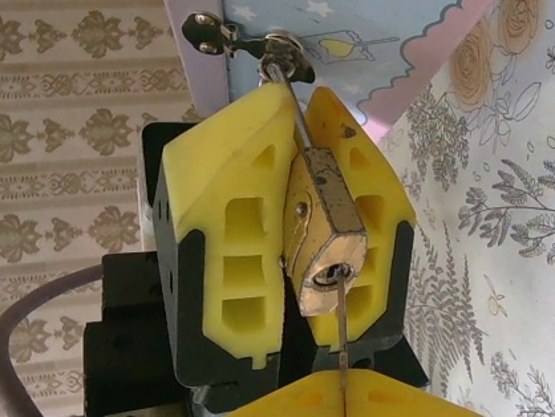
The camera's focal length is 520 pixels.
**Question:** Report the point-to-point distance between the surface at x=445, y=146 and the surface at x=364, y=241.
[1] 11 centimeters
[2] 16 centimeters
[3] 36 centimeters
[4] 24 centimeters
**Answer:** 2

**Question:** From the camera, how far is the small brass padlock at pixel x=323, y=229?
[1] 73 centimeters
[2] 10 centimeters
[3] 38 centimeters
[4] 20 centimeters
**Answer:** 2

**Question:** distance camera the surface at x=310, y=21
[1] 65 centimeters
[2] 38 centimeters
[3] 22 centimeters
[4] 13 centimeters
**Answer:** 4

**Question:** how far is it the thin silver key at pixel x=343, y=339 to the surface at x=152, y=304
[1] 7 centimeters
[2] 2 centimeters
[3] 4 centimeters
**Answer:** 1

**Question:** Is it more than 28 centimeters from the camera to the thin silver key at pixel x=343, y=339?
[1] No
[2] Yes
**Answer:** 1

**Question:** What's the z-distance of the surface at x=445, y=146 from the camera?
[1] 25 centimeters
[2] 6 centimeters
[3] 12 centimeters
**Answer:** 1

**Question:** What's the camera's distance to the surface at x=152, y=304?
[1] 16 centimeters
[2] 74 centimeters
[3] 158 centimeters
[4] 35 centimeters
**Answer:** 1

